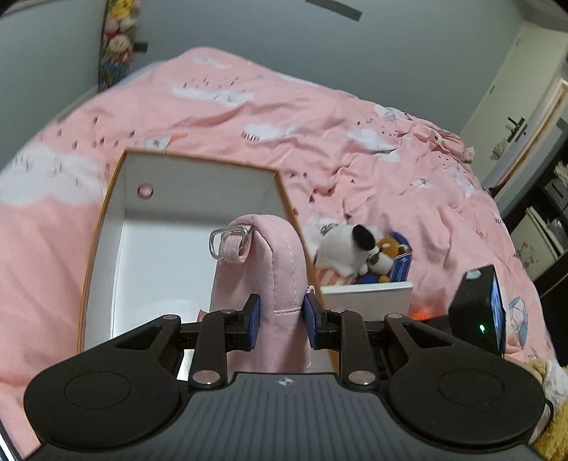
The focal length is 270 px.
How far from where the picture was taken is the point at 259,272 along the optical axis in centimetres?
13.5

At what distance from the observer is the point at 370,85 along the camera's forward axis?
5.910 ft

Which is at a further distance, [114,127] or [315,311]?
[114,127]

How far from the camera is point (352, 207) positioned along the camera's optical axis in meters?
0.51

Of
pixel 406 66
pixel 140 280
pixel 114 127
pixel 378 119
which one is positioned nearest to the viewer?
pixel 140 280

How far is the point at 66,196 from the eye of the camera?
23.6 cm

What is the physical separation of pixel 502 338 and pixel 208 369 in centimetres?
22.3

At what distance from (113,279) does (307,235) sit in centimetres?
28.8

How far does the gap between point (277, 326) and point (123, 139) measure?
0.47m

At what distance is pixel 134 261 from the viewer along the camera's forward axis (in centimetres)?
30.7

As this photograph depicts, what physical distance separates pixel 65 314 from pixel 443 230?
22.01 inches

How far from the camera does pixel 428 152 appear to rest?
100.3 centimetres

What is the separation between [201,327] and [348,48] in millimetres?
2131

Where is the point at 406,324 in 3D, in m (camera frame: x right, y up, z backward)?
(0.045, -0.033, -0.088)

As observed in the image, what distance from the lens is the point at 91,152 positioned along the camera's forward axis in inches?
13.03

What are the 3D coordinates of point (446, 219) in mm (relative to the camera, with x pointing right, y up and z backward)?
(326, 35, -462)

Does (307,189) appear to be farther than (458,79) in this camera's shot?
No

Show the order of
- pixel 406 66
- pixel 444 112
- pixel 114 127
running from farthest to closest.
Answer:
pixel 444 112 → pixel 406 66 → pixel 114 127

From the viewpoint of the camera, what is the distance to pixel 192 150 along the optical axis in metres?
0.46

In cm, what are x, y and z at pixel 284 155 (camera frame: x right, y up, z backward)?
(0.0, 17.0, -54.0)

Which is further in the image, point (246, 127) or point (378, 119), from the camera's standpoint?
point (378, 119)

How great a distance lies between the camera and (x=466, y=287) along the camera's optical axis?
17.4 cm

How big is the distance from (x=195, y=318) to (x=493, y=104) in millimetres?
2713
